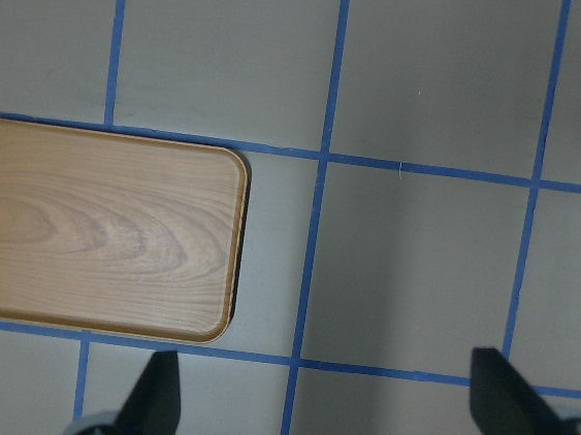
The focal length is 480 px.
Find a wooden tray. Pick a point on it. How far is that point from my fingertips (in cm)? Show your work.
Where the fingertips would meet: pixel (321, 360), depth ≈ 16.0 cm
Wooden tray: pixel (101, 231), depth ≈ 53.7 cm
Ahead = object depth - fingertip depth = 53.7 - 16.0 = 37.7 cm
Right of the fingertips ≈ -21.9 cm
Down from the fingertips ≈ -0.8 cm
Straight-line distance = sqrt(ahead^2 + right^2 + down^2) = sqrt(37.7^2 + (-21.9)^2 + (-0.8)^2) = 43.6 cm
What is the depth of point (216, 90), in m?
0.530
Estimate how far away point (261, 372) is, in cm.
55.3
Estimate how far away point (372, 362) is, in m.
0.553
